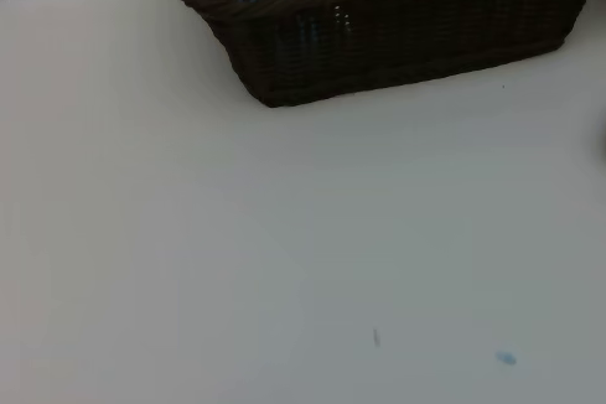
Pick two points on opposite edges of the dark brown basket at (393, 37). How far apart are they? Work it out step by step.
True size ≈ 24.5 cm
Edge pixels: (215, 35), (566, 35)
Size in pixels = 566 - 215 = 351 px
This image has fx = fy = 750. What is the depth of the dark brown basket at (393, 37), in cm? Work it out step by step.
Depth = focal length · true size / size in pixels = 750 · 24.5 / 351 = 52.4 cm
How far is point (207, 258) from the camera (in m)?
0.44
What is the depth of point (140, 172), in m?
0.48
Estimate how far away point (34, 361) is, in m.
0.40
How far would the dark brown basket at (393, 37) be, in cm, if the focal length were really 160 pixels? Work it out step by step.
Depth = focal length · true size / size in pixels = 160 · 24.5 / 351 = 11.2 cm
